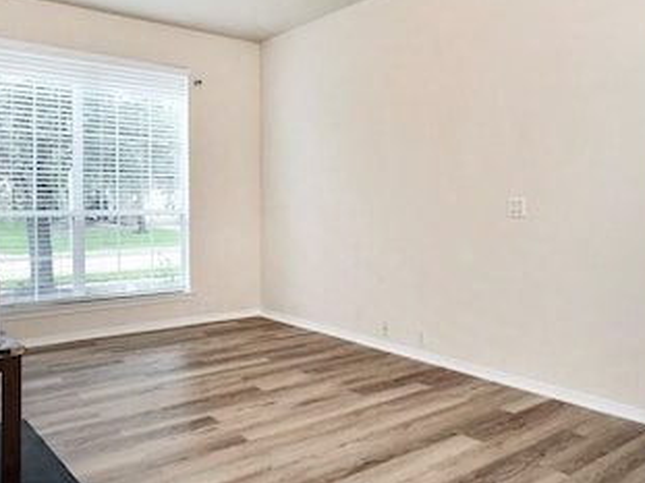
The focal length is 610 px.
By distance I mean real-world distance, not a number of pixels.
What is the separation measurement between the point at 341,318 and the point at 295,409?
6.18 feet

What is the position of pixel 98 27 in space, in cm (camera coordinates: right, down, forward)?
(-195, -191, 561)

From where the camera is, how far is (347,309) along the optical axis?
536 centimetres

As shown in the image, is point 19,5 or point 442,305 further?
point 19,5

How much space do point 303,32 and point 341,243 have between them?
207 centimetres

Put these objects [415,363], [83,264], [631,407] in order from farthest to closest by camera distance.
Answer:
1. [83,264]
2. [415,363]
3. [631,407]

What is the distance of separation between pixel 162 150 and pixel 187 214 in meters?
0.66

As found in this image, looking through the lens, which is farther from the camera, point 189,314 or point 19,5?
point 189,314

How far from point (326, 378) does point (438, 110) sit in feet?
6.69

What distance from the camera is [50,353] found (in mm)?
5188

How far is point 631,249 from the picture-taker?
10.2ft

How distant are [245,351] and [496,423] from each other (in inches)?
93.1

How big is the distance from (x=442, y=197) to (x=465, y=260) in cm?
49

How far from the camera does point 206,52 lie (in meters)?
6.17

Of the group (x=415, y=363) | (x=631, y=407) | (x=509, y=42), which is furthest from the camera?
(x=415, y=363)

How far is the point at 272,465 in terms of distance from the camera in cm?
288

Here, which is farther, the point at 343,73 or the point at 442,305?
the point at 343,73

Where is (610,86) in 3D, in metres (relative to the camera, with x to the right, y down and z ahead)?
(1.61, -0.87, 3.15)

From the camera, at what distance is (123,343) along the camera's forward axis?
5.45 metres

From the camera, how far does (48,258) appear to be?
553 cm

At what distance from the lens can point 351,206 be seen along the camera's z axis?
526 cm

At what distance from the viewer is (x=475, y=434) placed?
311 centimetres

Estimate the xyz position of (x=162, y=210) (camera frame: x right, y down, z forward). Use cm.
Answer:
(-148, -32, 607)
